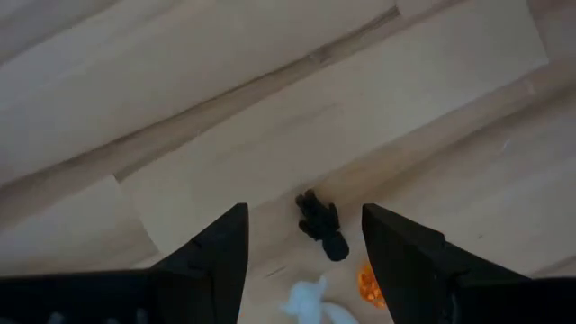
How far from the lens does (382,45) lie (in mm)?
132

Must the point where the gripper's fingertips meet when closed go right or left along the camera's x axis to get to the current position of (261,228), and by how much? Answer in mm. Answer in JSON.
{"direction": "left", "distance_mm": 24}

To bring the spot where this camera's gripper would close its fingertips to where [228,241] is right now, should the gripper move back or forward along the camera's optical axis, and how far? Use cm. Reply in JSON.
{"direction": "back", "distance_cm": 3.9}

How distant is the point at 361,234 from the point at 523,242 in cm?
8.3

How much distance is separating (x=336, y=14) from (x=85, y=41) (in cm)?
11.4

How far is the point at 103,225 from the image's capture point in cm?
14.5

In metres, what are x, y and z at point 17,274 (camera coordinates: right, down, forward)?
(-0.140, 0.057, 0.149)

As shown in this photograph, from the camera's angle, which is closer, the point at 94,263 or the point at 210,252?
the point at 210,252

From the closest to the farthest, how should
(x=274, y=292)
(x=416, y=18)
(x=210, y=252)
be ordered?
(x=210, y=252) < (x=416, y=18) < (x=274, y=292)

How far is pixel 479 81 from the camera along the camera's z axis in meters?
0.134

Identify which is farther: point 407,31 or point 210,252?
point 407,31

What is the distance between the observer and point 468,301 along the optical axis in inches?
2.17

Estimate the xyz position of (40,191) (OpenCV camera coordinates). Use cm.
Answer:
(-12.3, 1.3, 14.2)

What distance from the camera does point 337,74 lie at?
134 millimetres

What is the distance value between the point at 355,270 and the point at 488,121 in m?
0.097

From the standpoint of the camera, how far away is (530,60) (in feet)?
0.436

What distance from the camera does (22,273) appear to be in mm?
149

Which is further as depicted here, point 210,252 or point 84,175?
point 84,175

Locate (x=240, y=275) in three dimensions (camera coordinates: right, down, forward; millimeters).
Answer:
(-14, 32, 85)

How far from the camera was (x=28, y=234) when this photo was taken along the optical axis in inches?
5.72

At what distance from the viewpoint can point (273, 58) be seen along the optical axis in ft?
0.436

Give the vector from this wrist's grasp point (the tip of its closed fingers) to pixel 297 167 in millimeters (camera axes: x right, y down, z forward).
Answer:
(-7, -18, 31)

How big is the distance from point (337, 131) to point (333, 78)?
24mm

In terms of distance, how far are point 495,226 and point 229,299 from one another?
0.457 ft

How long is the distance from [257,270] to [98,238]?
82mm

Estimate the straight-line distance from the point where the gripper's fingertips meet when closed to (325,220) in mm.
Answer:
30

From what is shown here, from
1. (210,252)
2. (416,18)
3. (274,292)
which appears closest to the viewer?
(210,252)
